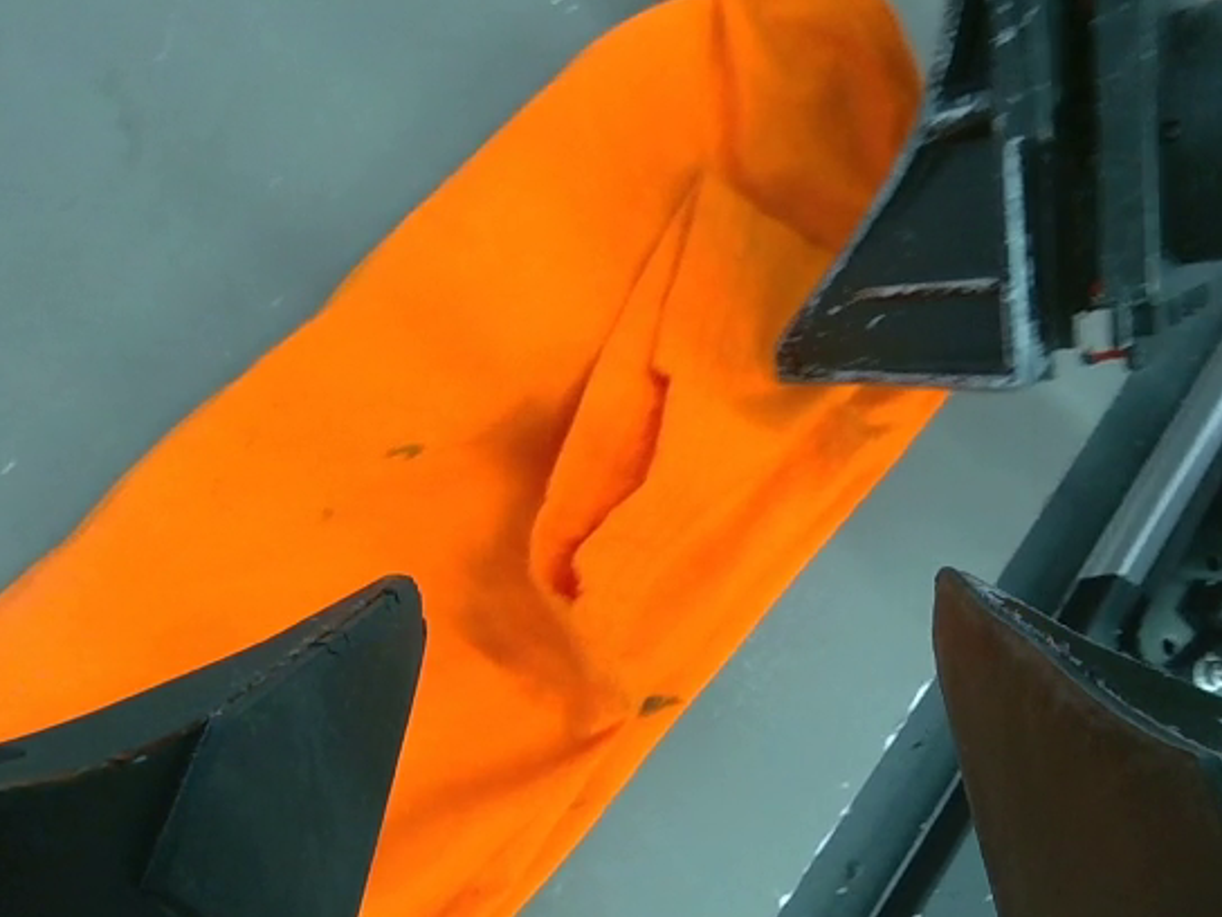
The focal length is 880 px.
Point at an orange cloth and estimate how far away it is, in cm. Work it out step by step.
Position in the image: (533, 414)
Edges: (335, 296), (699, 688)
Size in pixels = sqrt((699 - 335)**2 + (688 - 296)**2) = 535 px
Physical size ~ 14.9 cm
Depth = focal length * physical size / size in pixels = 880 * 14.9 / 535 = 24.5 cm
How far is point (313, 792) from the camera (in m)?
0.106
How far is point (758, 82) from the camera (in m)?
0.267
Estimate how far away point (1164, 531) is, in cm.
33.3
